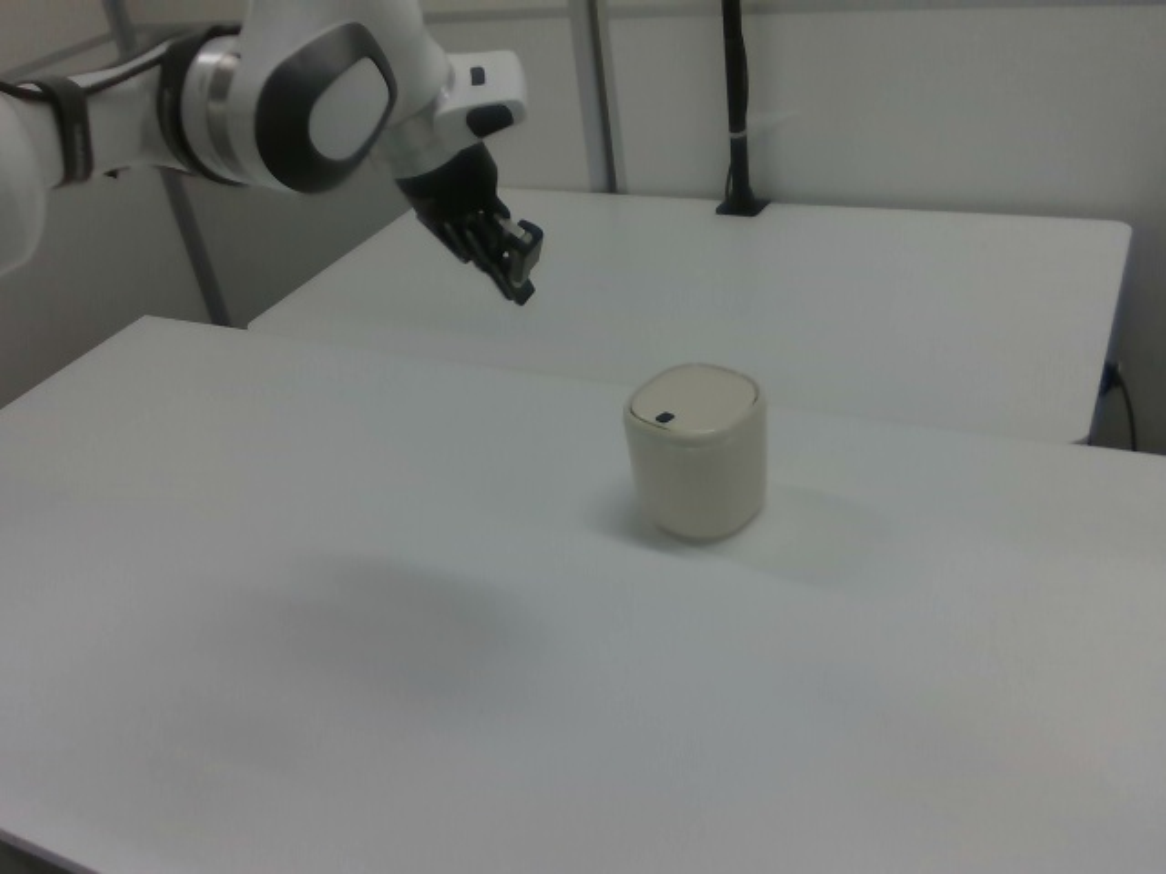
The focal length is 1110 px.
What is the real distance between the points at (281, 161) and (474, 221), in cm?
21.3
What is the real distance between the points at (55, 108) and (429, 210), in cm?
27.0
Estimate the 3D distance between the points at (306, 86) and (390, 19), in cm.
8.7
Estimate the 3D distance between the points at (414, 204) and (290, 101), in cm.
18.8
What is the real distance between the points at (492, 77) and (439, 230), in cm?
17.4
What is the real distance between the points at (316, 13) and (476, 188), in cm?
19.1
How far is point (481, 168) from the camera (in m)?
0.84
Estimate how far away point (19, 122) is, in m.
0.56
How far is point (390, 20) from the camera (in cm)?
72.6
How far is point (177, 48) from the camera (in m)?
0.73
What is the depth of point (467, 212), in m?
0.85
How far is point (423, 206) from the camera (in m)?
0.85
